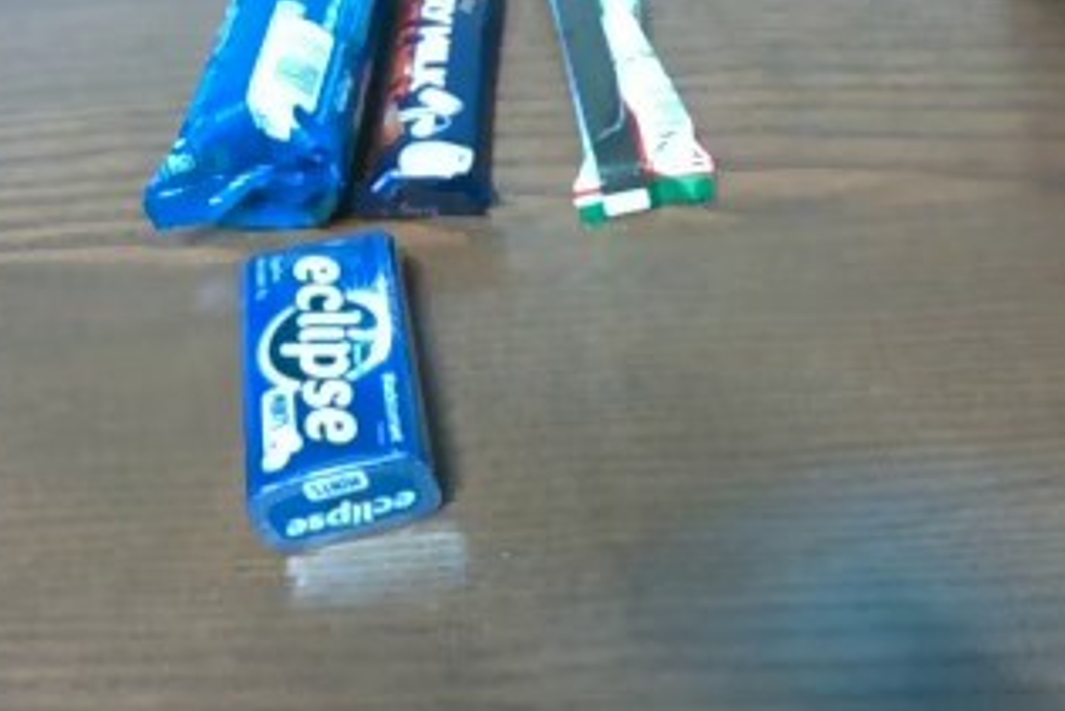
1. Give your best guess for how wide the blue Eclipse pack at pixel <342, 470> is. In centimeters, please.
about 3.7 centimeters
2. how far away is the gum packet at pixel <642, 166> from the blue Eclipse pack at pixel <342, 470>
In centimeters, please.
about 12.5 centimeters
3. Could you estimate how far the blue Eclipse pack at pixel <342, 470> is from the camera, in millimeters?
about 234 millimeters
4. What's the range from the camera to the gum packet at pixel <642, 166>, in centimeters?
about 30.4 centimeters
